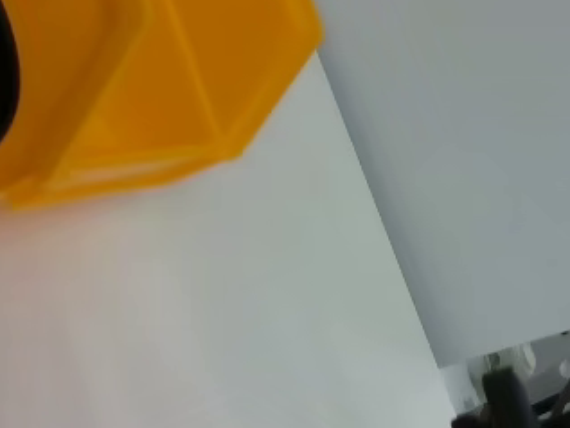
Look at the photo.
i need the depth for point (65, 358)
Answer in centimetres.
around 44.5 cm
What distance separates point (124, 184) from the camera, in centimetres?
around 46.2 cm
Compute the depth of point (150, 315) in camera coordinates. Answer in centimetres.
around 50.3 cm
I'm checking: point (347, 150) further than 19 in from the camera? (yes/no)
yes
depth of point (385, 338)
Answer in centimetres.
around 72.1 cm
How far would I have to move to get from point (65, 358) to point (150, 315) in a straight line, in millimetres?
around 65 mm
